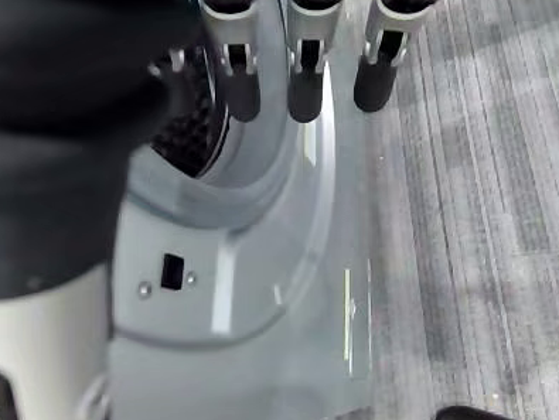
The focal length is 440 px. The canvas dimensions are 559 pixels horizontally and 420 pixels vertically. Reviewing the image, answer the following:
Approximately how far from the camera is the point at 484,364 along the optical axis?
48.8 cm

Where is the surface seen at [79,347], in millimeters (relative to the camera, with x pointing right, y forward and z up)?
(-36, 82, -25)

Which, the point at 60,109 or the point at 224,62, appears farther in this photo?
the point at 224,62

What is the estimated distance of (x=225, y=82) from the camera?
0.179 meters

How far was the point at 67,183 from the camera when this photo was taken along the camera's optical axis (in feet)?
0.201

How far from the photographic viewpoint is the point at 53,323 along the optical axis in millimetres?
75

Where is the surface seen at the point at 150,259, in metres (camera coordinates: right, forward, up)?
(-0.063, 0.221, -0.024)

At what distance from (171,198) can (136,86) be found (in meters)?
0.170

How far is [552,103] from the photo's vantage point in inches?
20.55

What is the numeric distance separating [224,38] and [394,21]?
58mm

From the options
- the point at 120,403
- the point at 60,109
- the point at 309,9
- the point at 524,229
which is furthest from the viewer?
the point at 524,229

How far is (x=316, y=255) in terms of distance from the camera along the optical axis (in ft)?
1.199

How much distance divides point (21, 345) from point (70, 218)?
2.6cm

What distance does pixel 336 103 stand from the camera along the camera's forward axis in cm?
48.8

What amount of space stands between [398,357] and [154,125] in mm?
521

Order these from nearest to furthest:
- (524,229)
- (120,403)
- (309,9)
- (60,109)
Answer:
(60,109)
(309,9)
(120,403)
(524,229)

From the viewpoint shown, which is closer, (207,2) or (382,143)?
(207,2)

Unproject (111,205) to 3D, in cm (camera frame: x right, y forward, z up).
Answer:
(-2.6, 7.1, 0.1)

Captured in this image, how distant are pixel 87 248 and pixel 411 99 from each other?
0.587 m

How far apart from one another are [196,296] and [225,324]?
0.029 metres

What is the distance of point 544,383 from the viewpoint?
0.460m

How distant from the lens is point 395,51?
0.149m

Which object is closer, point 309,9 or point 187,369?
point 309,9
